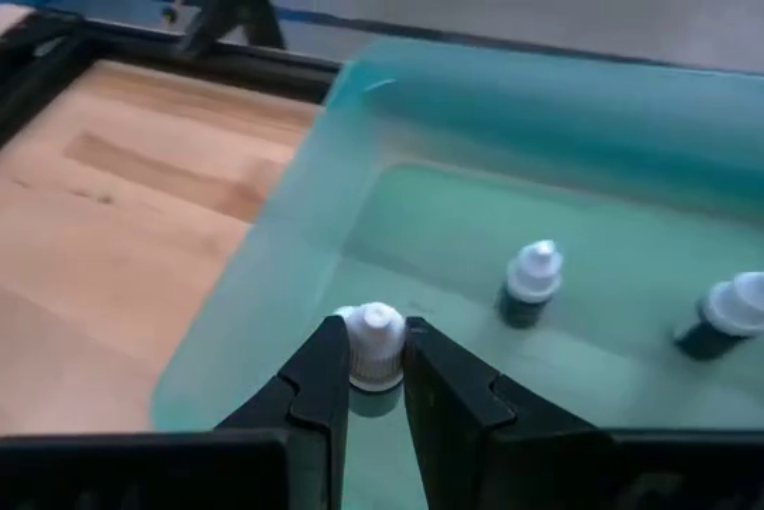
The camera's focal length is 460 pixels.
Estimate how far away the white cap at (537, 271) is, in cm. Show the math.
Real size: about 1.8 cm
Edges: (507, 271), (559, 271)
Apparent size = 559 - 507 = 52 px
Depth = focal length * real size / apparent size = 460 * 1.8 / 52 = 15.9 cm
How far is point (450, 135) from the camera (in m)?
0.250
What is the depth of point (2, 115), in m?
0.321
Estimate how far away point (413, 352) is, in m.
0.088
